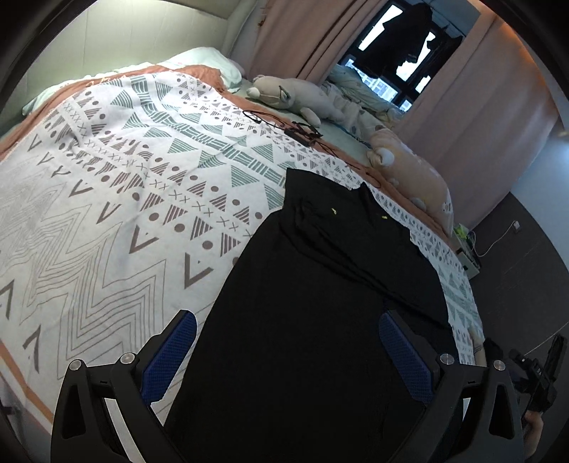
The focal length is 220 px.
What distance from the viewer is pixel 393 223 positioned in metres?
0.625

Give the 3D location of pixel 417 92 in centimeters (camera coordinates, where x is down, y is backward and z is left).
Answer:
(-168.6, -161.1, -144.0)

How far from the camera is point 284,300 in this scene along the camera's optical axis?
0.264m

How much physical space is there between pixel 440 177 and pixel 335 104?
0.872 metres

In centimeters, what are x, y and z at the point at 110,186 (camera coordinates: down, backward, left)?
(-9.2, -24.2, 26.6)

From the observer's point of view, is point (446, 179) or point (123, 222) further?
point (446, 179)

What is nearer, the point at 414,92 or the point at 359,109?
the point at 359,109

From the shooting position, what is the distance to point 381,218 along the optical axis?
599 millimetres

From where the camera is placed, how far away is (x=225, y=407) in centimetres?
14.8

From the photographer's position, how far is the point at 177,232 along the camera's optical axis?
0.257 meters

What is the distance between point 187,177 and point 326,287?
11.61 inches

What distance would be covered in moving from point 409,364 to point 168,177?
15.24 inches

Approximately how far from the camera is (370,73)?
1336 millimetres

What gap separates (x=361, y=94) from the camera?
4.176ft

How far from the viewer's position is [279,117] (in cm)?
80.4

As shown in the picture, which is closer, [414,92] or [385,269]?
[385,269]

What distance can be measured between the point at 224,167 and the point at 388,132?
1.075 meters
